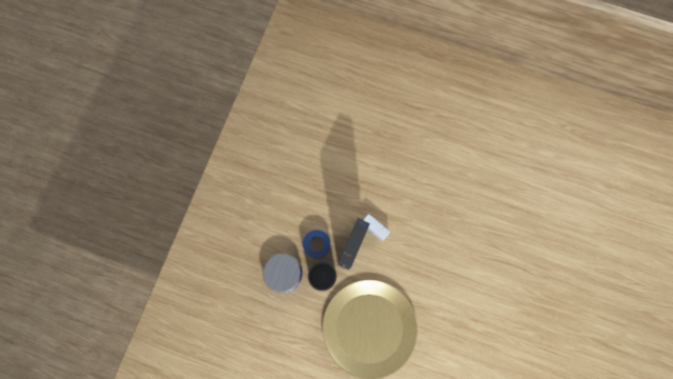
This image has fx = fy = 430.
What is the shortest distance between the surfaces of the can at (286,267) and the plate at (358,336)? 8 cm
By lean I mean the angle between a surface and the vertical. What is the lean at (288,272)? 90°
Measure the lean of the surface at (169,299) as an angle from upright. 90°
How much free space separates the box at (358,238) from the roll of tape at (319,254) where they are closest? 3 cm
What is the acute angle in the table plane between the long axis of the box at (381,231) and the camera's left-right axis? 40°
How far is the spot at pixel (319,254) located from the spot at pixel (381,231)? 15 cm
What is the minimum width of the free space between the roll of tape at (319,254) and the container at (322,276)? 1 cm
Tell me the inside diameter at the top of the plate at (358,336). 20 cm
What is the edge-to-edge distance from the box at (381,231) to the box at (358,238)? 1 cm
